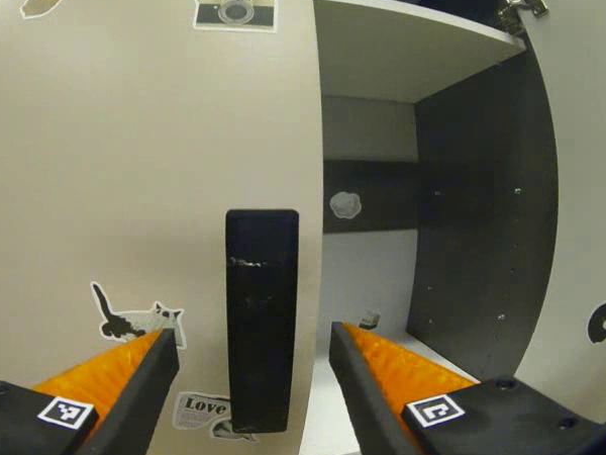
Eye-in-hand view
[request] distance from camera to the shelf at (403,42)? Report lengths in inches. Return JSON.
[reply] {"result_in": 11}
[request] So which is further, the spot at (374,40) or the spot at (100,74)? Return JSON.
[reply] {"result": "spot at (374,40)"}
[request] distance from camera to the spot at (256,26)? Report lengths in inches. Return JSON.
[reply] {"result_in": 6}
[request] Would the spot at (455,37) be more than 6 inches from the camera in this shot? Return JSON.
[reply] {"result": true}
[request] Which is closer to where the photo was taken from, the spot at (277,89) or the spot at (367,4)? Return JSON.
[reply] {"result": "spot at (277,89)"}
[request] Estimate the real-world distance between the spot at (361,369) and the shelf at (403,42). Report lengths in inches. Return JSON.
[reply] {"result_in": 13}
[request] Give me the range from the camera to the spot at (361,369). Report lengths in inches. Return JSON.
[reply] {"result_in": 5}
